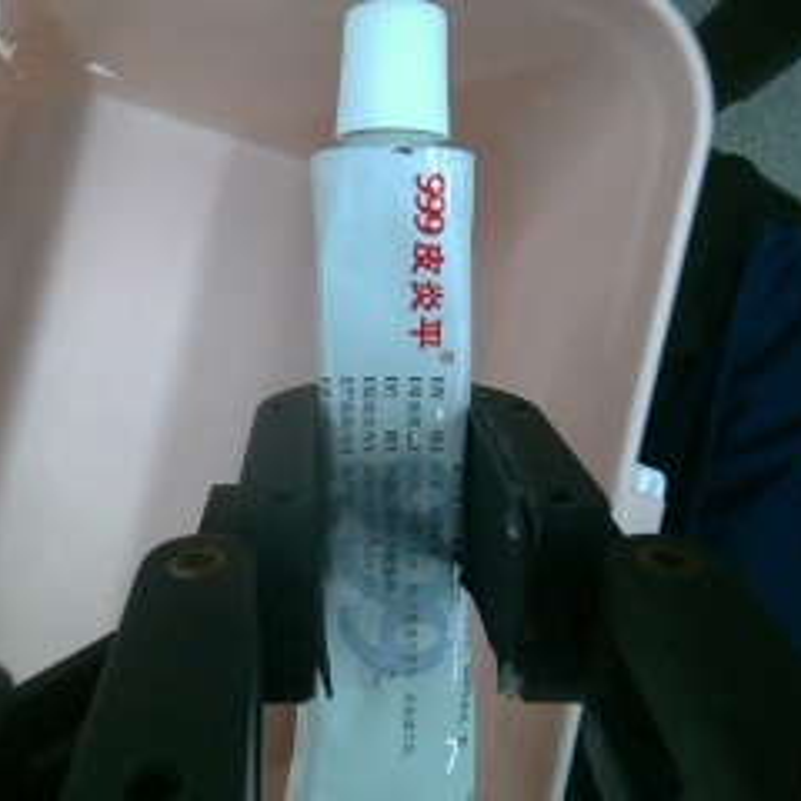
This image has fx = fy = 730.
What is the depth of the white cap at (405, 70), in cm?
9.9
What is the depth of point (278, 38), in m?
0.189
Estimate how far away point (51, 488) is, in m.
0.226
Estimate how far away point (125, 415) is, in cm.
23.2
